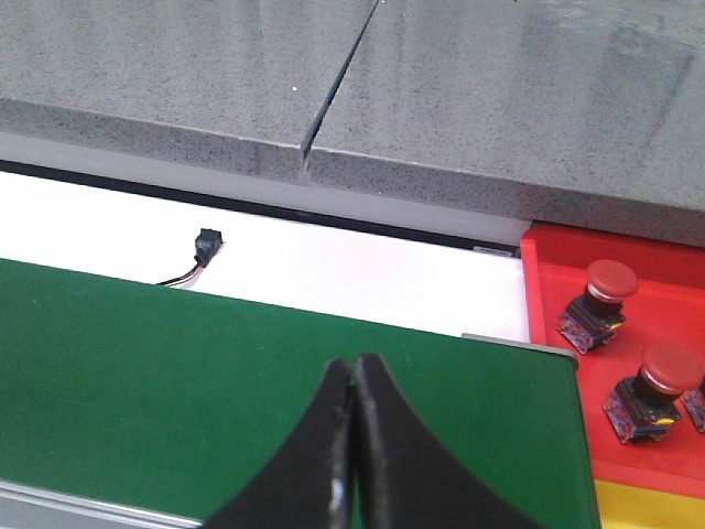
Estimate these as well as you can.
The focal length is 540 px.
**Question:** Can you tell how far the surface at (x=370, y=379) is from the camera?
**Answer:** 4.0 in or so.

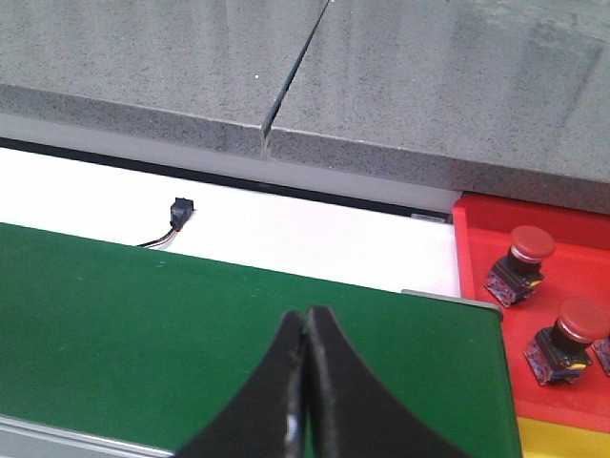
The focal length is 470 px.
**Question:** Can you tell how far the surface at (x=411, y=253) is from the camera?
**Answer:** 19.7 in or so.

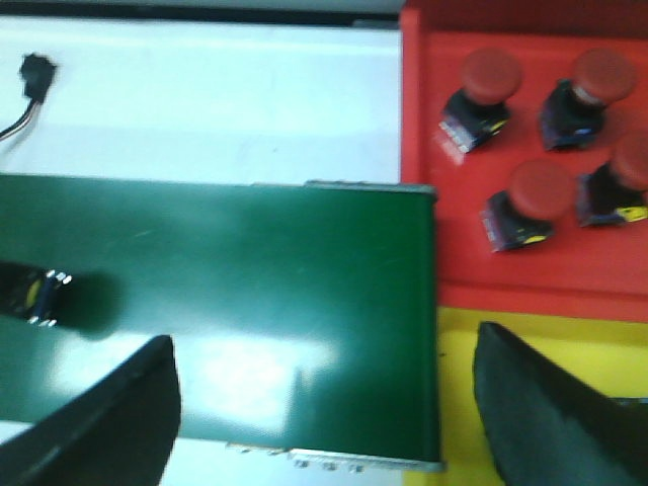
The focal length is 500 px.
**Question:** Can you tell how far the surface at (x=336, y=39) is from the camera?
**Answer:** 16.3 in or so.

